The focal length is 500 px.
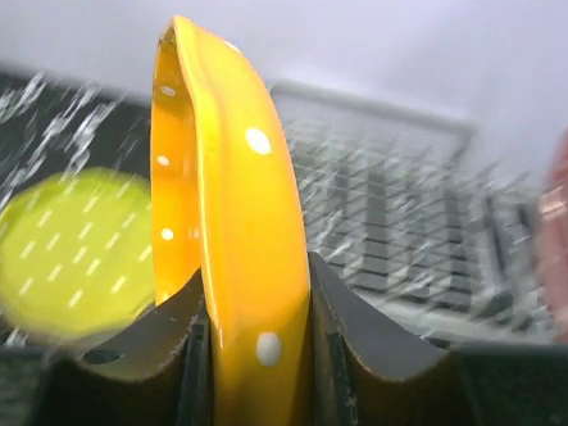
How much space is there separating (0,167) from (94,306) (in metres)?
0.25

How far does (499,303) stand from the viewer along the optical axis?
24.54 inches

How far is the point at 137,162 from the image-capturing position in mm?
656

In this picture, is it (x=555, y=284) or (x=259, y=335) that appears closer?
(x=259, y=335)

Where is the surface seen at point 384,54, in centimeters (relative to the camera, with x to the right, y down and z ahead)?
(12.8, -20.2, 63.8)

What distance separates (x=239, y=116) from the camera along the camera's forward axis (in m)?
0.12

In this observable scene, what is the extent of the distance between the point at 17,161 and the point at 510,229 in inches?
26.17

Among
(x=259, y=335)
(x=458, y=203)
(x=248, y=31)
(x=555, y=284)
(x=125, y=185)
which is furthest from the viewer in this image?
(x=458, y=203)

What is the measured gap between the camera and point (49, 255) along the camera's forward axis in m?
0.51

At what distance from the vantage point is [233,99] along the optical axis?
124mm

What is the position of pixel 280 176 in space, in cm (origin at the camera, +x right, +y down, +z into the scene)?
(-0.1, -0.9, 11.7)

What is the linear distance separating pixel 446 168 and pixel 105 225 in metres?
0.49

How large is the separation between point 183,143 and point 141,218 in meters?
0.34

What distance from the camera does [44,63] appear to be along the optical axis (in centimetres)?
72.3

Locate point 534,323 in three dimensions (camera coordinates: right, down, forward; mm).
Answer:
(302, 134, 615)

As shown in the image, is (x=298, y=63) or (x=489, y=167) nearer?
(x=298, y=63)

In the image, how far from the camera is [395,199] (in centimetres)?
70.1

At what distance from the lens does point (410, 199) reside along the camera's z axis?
0.71m

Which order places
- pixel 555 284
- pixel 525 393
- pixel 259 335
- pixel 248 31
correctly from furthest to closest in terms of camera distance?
pixel 248 31 → pixel 555 284 → pixel 259 335 → pixel 525 393

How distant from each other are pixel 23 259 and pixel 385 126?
0.50m

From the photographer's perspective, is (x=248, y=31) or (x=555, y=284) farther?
(x=248, y=31)

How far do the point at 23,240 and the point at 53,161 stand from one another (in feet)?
0.51

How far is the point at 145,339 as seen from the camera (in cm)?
8.2
